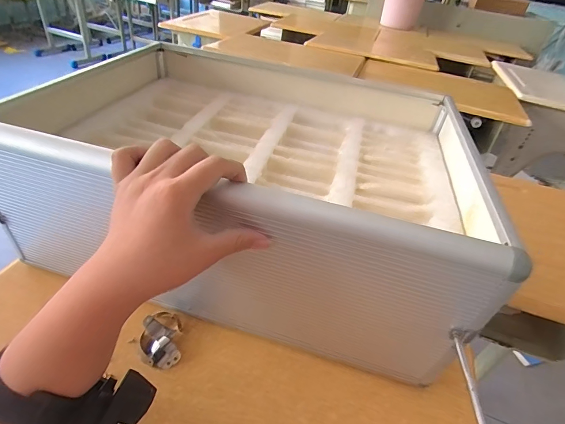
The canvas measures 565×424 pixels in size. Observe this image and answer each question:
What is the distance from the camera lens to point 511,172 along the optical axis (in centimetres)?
145.4

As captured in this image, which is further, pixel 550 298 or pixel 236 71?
pixel 236 71

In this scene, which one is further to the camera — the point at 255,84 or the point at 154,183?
the point at 255,84

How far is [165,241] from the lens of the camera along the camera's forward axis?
22.9cm

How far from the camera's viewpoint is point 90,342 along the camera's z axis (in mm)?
226

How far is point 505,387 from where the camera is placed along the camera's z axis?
1.190m

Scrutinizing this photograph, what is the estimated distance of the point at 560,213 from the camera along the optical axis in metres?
0.672

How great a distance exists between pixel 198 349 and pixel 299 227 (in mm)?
175

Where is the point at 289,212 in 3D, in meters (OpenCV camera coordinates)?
(0.008, 0.001, 0.366)

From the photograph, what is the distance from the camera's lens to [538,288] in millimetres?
527

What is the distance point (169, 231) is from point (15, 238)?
28.2 cm

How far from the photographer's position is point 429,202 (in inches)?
16.21

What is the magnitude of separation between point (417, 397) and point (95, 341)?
316 millimetres

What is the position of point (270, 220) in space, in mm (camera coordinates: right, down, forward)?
(-13, 10, 359)

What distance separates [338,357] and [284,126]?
13.43 inches

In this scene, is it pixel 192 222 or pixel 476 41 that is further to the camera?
pixel 476 41

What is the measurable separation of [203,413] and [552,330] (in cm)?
63.4

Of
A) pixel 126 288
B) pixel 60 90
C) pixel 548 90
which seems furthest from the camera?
pixel 548 90

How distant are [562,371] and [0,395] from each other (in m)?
1.561

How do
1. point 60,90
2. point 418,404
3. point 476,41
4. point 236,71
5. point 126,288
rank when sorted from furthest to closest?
1. point 476,41
2. point 236,71
3. point 60,90
4. point 418,404
5. point 126,288

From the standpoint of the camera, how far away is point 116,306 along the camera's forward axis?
0.228 metres

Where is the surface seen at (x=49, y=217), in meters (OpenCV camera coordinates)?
(-0.298, 0.007, 0.417)

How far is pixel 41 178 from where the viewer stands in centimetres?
38.7
